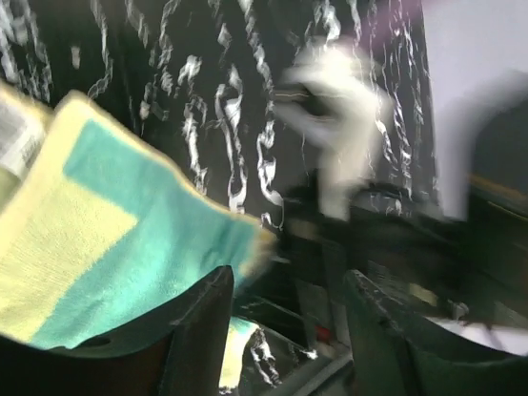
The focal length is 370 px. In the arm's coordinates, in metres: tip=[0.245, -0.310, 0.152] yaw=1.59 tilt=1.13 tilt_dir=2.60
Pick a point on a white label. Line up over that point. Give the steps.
White label: pixel (15, 135)
Where the gripper would land: (132, 261)
Error right in the image ≈ -0.061 m
Error up in the image ≈ 0.071 m
Image right, in the arm's axes = (cos(yaw), sin(yaw)) = (cos(1.59), sin(1.59)) = (-0.019, 1.000)
Image up, in the arm's axes = (-sin(yaw), cos(yaw)) = (-1.000, -0.019)
Move = error right × image right + error up × image up = -0.061 × (-0.019, 1.000) + 0.071 × (-1.000, -0.019) = (-0.070, -0.062) m
Target = tip + move = (0.245, -0.310) + (-0.070, -0.062) = (0.175, -0.372) m
Length of the move = √((-0.070)² + (-0.062)²) = 0.094 m
Lined up to begin with (within 0.02 m)? 0.094 ≥ 0.02, so no
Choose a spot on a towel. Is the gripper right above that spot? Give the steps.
Towel: pixel (104, 234)
Where the gripper would land: (132, 261)
Error right in the image ≈ -0.016 m
Error up in the image ≈ 0.017 m
Image right, in the arm's axes = (cos(yaw), sin(yaw)) = (cos(1.59), sin(1.59)) = (-0.019, 1.000)
Image up, in the arm's axes = (-sin(yaw), cos(yaw)) = (-1.000, -0.019)
Move = error right × image right + error up × image up = -0.016 × (-0.019, 1.000) + 0.017 × (-1.000, -0.019) = (-0.017, -0.016) m
Target = tip + move = (0.245, -0.310) + (-0.017, -0.016) = (0.228, -0.326) m
Length of the move = √((-0.017)² + (-0.016)²) = 0.023 m
Lined up (within 0.02 m)? 0.023 ≥ 0.02, so no
